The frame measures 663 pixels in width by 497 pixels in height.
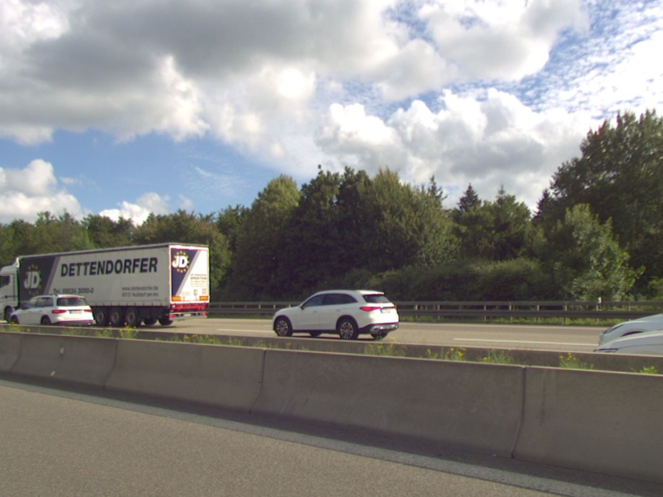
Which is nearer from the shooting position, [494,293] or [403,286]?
[494,293]

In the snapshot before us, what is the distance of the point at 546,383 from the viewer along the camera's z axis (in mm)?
5671

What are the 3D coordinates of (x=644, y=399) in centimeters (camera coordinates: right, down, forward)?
(254, 119, 514)

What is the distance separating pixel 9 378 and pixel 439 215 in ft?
125

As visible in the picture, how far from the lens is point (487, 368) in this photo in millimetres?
6071

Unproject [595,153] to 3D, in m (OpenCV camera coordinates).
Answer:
(18.10, -6.29, 44.50)

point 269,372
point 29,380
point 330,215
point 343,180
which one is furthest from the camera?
point 343,180

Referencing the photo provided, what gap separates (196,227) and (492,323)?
41830 millimetres

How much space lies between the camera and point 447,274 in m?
38.8

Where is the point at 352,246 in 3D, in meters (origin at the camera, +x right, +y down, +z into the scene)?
(1.56, -0.12, 46.68)

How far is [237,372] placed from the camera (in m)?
8.28

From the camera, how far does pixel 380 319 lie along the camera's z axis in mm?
19468

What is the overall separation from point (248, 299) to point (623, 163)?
28.4m

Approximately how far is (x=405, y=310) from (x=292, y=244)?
93.8 ft

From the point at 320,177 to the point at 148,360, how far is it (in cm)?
4181

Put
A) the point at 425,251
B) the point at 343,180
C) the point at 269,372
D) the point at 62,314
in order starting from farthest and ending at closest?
the point at 343,180 → the point at 425,251 → the point at 62,314 → the point at 269,372

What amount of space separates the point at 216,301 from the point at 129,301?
4.43m

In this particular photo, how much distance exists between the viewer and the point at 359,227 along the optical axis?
52.6 m

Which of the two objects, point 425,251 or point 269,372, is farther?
point 425,251

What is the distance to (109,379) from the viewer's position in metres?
10.1

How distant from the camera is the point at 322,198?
48.1 meters

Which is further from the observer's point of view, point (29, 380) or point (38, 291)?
point (38, 291)

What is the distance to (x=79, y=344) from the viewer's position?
434 inches
